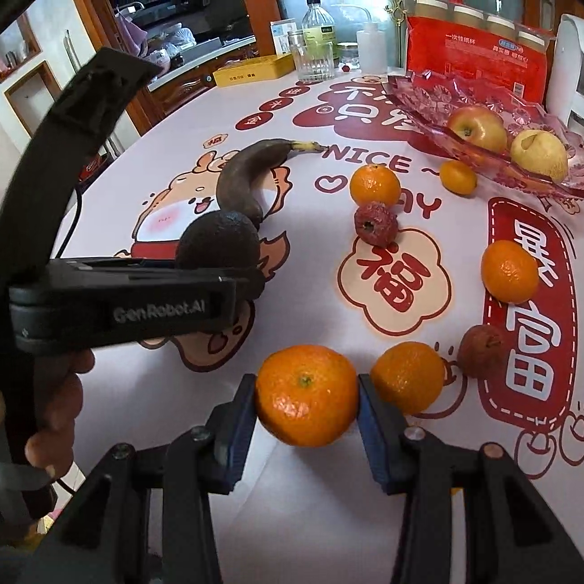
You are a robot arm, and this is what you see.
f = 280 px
the wrinkled red fruit @ (376, 223) grasp width - 3.3 centimetres.
the avocado @ (221, 238) distance from lens - 15.3 centimetres.
estimated depth of the red apple @ (475, 124) - 18.0 centimetres.
